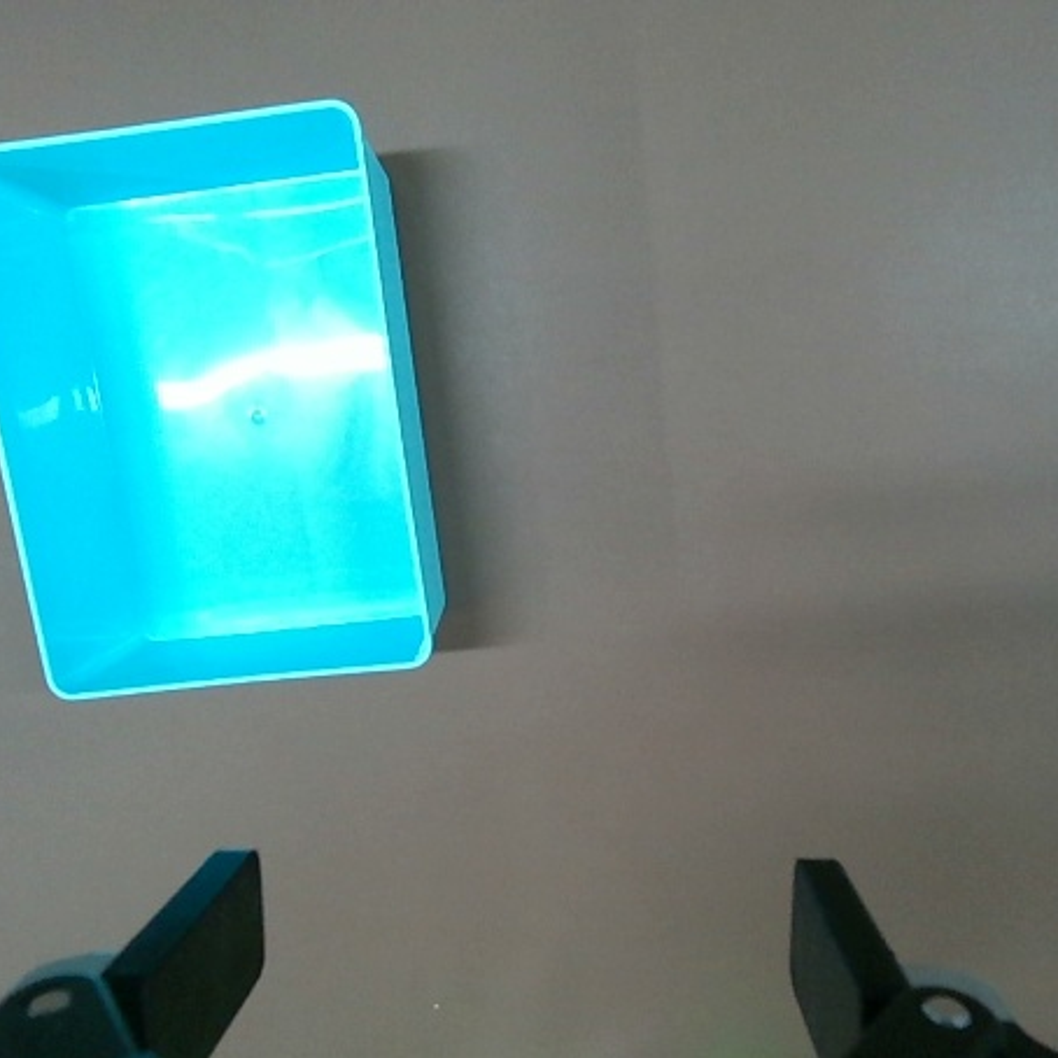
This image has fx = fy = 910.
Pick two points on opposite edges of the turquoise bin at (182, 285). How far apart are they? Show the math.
Real size ≈ 32.6 cm
Edge pixels: (155, 124), (231, 681)
Size in pixels = √((231 - 155)² + (681 - 124)²) = 562 px
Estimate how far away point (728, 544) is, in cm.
62.3
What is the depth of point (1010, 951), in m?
0.67
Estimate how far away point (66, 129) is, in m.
0.59
